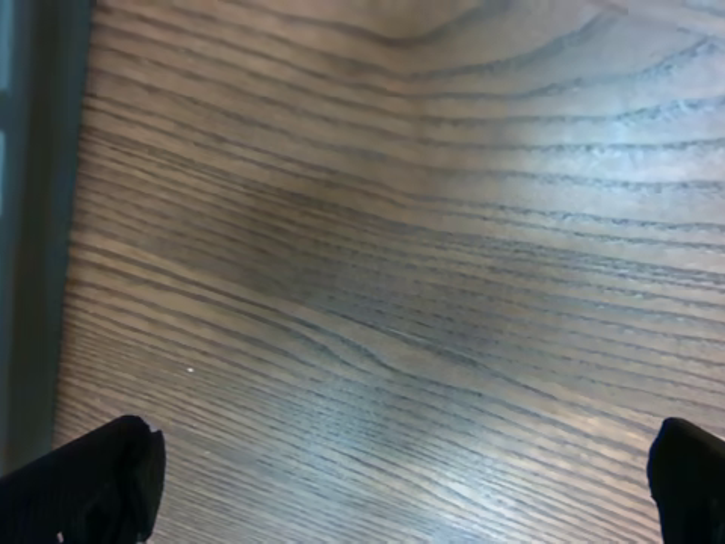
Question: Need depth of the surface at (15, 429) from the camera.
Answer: 7.4 inches from the camera.

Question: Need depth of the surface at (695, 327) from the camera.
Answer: 6.3 inches from the camera.

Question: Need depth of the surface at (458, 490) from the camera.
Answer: 7.6 inches from the camera.

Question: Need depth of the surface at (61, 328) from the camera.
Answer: 8.3 inches from the camera.

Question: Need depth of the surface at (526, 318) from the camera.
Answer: 6.7 inches from the camera.

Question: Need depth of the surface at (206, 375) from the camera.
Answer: 8.0 inches from the camera.

